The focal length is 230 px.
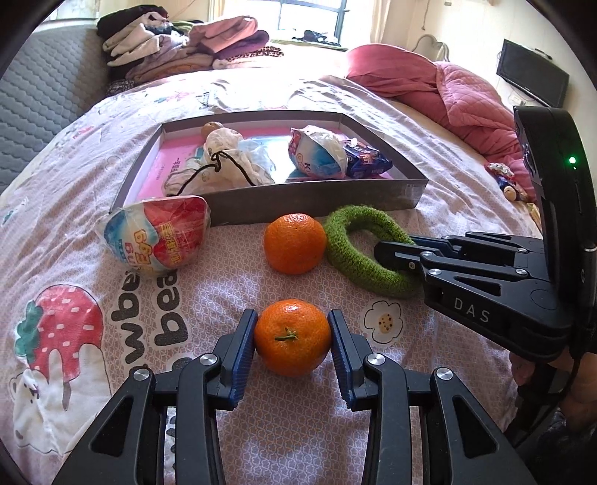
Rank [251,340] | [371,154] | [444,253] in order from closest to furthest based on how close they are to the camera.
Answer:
[251,340] → [444,253] → [371,154]

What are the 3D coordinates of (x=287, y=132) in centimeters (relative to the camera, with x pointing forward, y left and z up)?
(31.7, 1.2, 18.9)

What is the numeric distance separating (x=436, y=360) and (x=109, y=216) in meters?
0.239

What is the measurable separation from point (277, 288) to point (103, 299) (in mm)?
129

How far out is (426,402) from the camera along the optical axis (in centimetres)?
6.1

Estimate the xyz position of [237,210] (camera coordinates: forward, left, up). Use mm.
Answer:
(172, 44, 35)

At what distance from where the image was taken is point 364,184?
0.186 metres

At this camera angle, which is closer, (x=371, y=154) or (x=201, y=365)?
(x=201, y=365)

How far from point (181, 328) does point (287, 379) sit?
0.069 m

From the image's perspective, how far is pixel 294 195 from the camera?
0.579 ft

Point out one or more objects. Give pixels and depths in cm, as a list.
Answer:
- pink quilt [447, 90]: 51.2 cm
- drawstring pouch [224, 164]: 16.6 cm
- grey box [313, 203]: 18.8 cm
- small orange [291, 338]: 9.6 cm

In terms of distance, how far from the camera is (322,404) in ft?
0.355

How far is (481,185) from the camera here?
286 millimetres

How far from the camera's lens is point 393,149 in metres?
0.252

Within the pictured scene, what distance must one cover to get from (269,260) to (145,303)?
89 millimetres

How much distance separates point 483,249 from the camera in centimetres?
12.3

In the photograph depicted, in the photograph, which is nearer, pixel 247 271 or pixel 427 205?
pixel 247 271

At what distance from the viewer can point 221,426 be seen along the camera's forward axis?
94mm
